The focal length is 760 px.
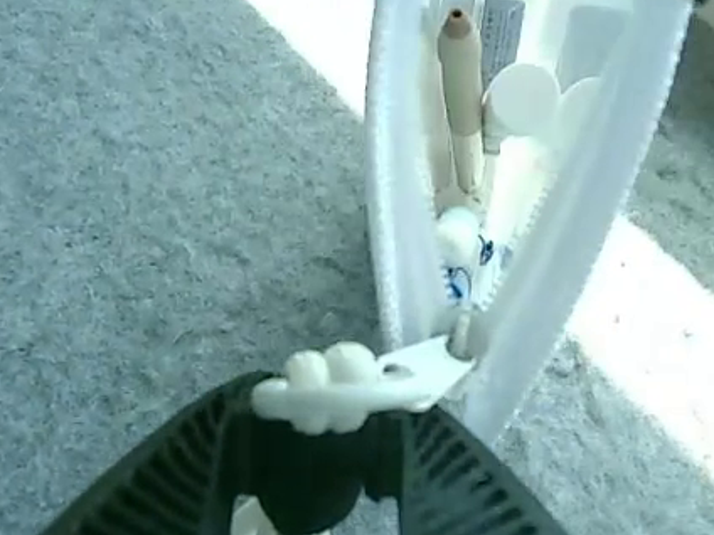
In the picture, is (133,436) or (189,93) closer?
(133,436)

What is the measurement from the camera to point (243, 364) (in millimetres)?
262

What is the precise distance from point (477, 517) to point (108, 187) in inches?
9.18

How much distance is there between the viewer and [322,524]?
0.368ft

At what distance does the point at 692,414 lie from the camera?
0.29 meters

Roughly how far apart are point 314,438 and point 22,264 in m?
0.19

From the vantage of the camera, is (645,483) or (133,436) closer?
(133,436)

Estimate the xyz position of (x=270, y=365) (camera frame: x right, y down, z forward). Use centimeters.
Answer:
(-3.0, 3.4, 26.4)

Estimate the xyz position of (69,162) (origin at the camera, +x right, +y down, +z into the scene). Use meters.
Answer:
(-0.111, -0.041, 0.293)

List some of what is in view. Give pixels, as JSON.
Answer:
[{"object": "pen", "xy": [455, 100]}]

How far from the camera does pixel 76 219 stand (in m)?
0.28

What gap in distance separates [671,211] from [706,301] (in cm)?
5.0

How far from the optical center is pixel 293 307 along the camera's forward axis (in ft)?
0.92

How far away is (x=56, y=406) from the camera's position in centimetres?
23.9

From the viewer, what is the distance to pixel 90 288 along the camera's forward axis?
26.5cm

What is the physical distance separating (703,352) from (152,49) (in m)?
0.27

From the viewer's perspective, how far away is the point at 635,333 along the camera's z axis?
1.014ft

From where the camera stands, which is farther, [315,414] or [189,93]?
[189,93]
